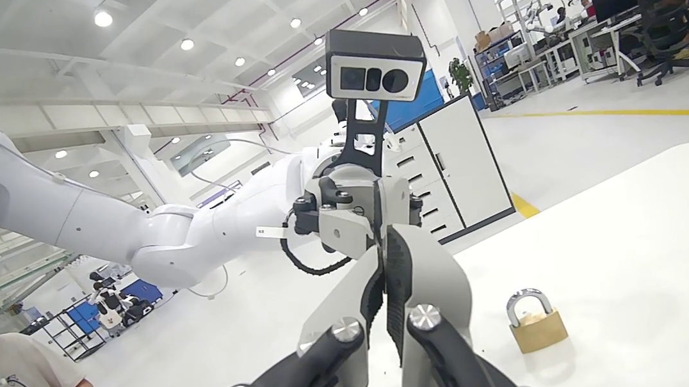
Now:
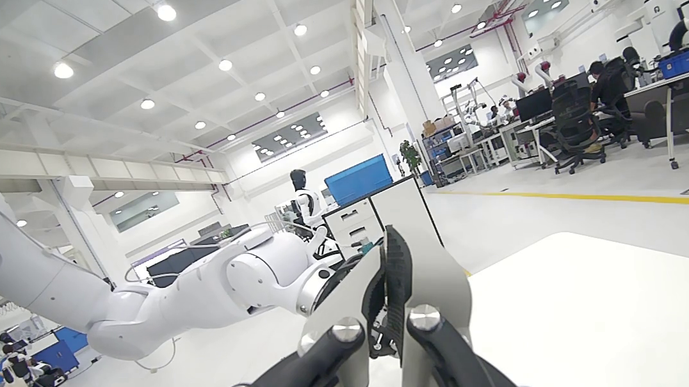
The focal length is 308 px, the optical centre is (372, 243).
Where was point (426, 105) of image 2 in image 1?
[479, 12]
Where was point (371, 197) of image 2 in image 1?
[419, 123]
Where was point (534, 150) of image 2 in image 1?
[612, 58]
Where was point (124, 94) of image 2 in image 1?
[164, 36]
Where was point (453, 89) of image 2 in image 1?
out of view
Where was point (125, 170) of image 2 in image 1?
[177, 115]
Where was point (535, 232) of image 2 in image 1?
[613, 156]
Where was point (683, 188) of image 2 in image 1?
out of view
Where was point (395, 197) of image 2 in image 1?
[448, 123]
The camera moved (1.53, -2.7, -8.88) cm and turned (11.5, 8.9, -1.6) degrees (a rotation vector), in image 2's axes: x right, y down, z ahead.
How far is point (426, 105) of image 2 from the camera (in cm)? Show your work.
Same point in image 1: (479, 12)
Lens distortion: too large to triangulate
Depth by eye ~ 488.6 cm
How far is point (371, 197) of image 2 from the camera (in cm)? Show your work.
Same point in image 1: (419, 123)
Lens distortion: small
Without the rotation = (419, 123) rotated by (-11.5, -8.9, 1.6) degrees = (372, 192)
Disparity in y = 192 - 197 = -5 px, too small to triangulate
Depth by eye ~ 234.2 cm
